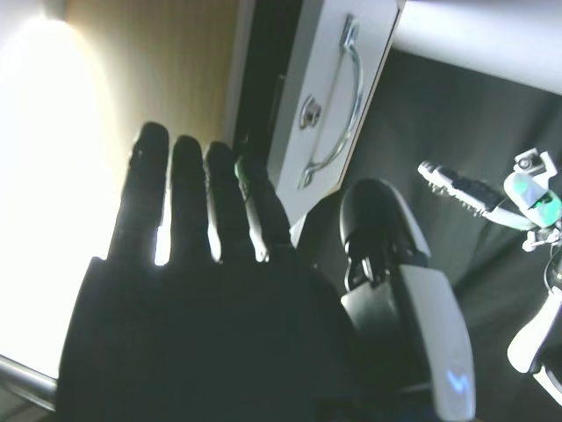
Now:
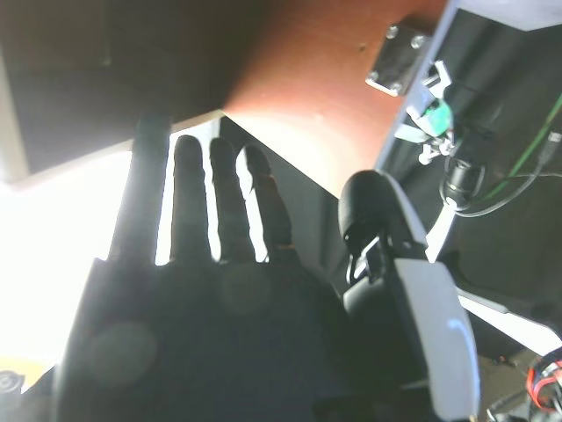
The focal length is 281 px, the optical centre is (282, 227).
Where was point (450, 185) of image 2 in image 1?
[557, 274]
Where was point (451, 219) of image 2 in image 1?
[556, 310]
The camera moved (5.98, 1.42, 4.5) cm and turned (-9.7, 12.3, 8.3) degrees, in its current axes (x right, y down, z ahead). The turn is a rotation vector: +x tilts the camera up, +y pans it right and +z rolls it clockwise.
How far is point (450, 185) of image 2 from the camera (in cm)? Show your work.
Match in image 1: (557, 274)
Lens distortion: too large to triangulate
Depth by eye ≈ 52.5 cm
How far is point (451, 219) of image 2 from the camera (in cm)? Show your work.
Match in image 1: (556, 310)
Lens distortion: too large to triangulate
Depth by eye ≈ 54.8 cm
